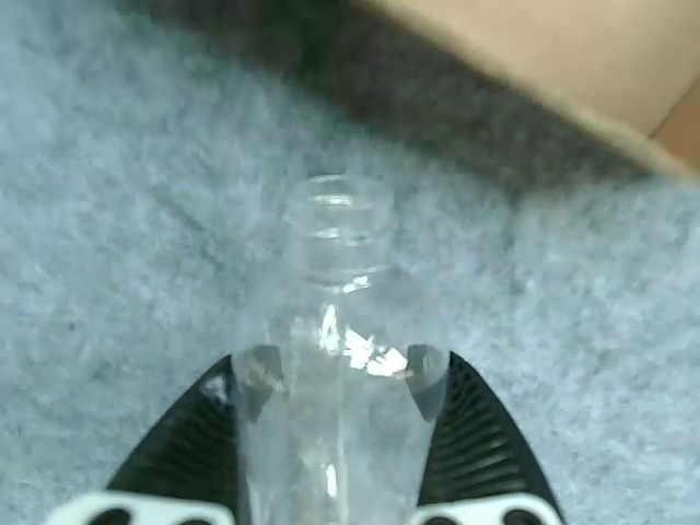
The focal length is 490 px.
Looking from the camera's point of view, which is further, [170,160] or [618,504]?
[618,504]

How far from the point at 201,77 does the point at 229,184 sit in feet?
0.082

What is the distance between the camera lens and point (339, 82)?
0.113m

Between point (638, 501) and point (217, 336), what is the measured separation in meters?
0.137

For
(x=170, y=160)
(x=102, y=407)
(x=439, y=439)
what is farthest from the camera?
(x=102, y=407)

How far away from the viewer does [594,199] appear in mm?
122

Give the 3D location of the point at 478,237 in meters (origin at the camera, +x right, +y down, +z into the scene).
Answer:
(0.030, -0.006, 0.125)

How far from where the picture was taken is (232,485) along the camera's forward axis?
0.278ft

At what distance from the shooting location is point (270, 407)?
101mm

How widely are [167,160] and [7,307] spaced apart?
0.211 ft

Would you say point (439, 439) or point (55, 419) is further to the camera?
point (55, 419)

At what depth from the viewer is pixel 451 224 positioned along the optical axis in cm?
12.4

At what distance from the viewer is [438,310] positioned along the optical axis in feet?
0.433

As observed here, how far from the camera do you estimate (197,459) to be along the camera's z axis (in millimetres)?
86

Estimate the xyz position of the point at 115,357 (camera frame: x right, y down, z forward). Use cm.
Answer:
(-7.0, 2.7, 14.0)

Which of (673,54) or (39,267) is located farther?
(39,267)

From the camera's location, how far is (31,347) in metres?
0.139

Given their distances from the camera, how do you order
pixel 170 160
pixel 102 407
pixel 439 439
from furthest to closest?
1. pixel 102 407
2. pixel 170 160
3. pixel 439 439

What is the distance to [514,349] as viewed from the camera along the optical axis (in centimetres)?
13.6

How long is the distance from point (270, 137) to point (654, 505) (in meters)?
0.158

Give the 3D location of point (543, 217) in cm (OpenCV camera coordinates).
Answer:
(4.5, -1.2, 12.3)

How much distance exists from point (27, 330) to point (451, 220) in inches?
4.72

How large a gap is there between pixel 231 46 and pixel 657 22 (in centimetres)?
9.4
